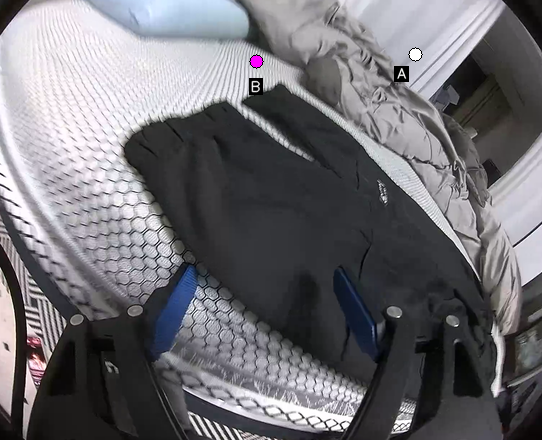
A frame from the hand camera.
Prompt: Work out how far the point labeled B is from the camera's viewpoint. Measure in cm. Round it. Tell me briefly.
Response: About 45 cm.

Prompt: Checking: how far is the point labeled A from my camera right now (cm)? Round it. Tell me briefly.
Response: Depth: 104 cm.

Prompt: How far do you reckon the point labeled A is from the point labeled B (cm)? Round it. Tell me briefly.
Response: About 154 cm, straight-line.

